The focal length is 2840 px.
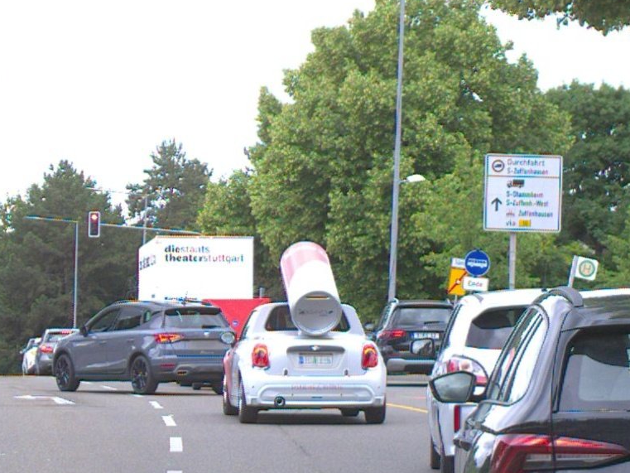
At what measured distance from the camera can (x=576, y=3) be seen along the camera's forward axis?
80.6 feet

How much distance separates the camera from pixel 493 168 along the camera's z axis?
2872 inches

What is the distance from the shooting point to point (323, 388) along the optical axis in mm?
32454

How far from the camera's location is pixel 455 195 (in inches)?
2866

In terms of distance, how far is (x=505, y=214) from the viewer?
215 ft

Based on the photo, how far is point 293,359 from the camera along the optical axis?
32.5 meters

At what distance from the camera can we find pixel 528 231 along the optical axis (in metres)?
71.5

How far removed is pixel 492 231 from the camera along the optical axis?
72399 mm
